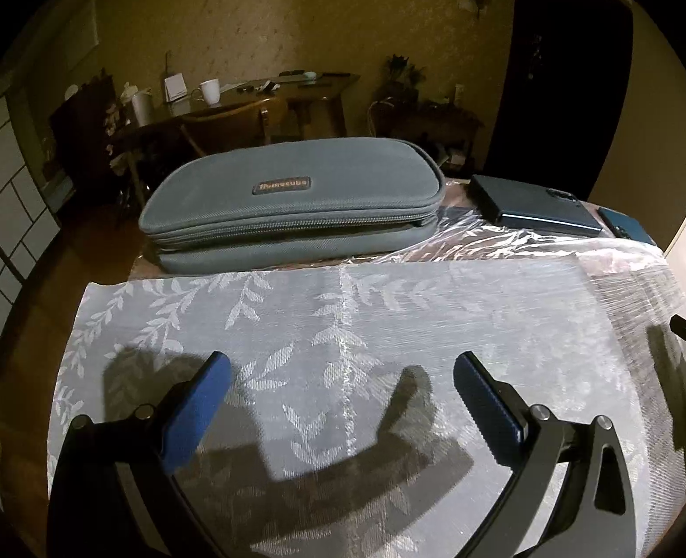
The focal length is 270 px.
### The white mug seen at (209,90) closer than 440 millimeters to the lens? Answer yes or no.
no

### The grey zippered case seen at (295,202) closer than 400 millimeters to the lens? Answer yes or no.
yes

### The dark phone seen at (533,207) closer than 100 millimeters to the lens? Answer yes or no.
no

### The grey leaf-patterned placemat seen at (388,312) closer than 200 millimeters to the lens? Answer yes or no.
yes

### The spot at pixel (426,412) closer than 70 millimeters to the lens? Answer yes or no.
no

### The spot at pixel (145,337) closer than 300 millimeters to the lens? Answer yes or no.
yes

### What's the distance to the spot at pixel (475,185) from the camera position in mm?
221 millimeters

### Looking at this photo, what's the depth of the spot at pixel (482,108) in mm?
1198 millimeters

